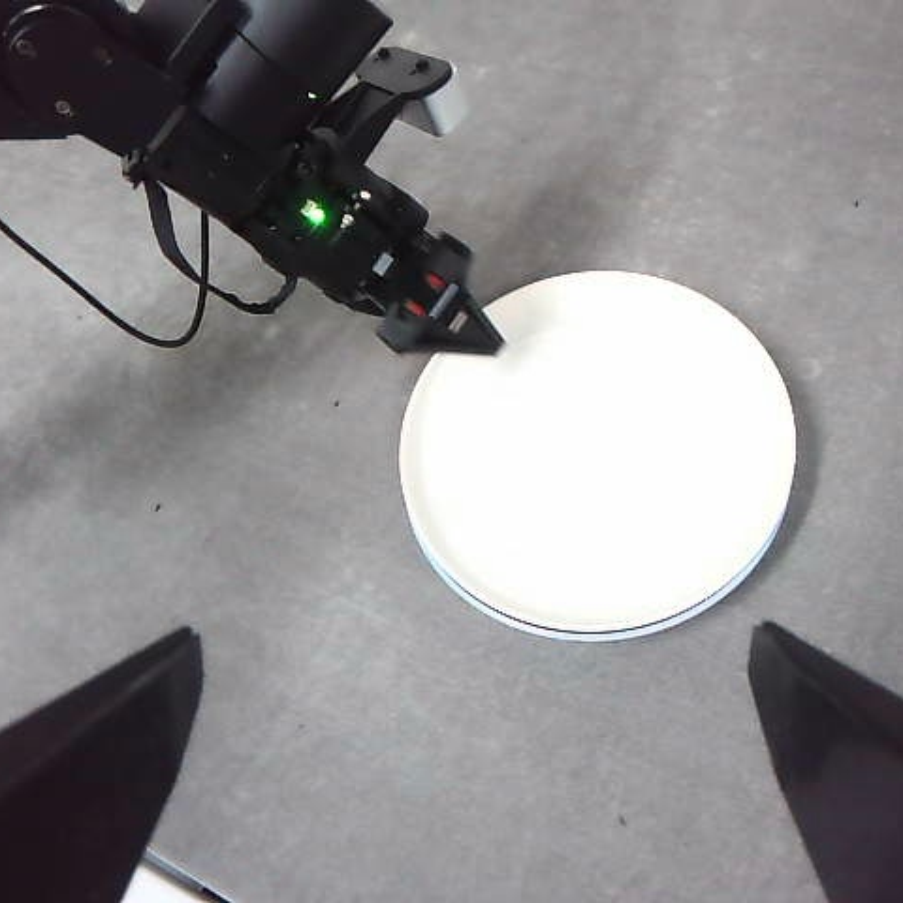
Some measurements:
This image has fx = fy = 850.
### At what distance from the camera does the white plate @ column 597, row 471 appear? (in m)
The camera sees the white plate @ column 597, row 471 at a depth of 0.465 meters.

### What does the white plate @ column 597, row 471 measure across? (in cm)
The breadth of the white plate @ column 597, row 471 is about 20.8 centimeters.

